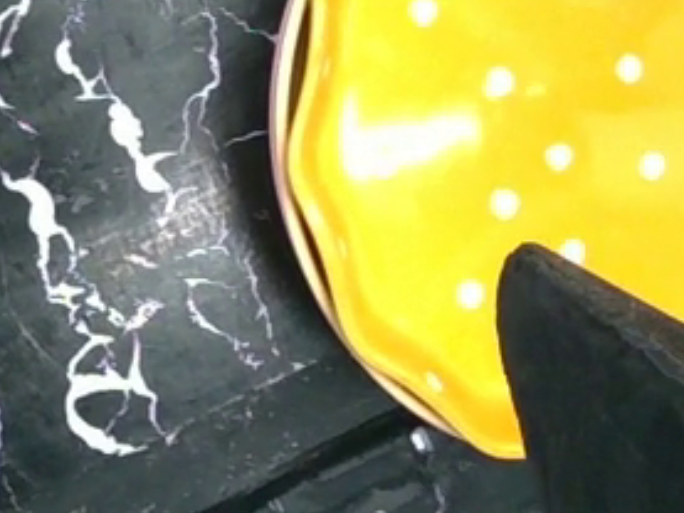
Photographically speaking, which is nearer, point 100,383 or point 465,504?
point 100,383

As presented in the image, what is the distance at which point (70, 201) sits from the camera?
0.303m

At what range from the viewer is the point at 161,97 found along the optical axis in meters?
0.306

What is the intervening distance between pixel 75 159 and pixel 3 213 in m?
0.026

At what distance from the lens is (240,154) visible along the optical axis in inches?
12.47

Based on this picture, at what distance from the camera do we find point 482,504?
0.367 metres

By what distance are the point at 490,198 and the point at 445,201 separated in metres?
0.014

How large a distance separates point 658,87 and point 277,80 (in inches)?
4.71

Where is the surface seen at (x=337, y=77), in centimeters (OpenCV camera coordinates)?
(-0.2, -4.8, 28.2)

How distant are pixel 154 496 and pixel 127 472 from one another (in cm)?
1.2

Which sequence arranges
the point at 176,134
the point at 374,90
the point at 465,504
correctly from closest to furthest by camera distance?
the point at 374,90 < the point at 176,134 < the point at 465,504

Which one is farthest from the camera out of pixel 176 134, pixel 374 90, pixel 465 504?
pixel 465 504

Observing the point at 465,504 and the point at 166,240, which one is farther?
the point at 465,504

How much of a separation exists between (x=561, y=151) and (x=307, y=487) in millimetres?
131

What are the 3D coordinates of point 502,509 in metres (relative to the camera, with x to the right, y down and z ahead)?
(0.051, 0.082, 0.370)

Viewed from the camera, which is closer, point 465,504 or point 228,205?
point 228,205

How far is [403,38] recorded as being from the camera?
29.0cm

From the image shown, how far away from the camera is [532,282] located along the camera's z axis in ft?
0.458

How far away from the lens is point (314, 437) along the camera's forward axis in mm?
345

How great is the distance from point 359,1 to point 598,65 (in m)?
0.077

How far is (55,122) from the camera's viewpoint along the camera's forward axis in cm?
29.7

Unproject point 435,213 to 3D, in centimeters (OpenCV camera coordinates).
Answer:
(2.5, -1.3, 30.2)

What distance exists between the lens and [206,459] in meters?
0.333
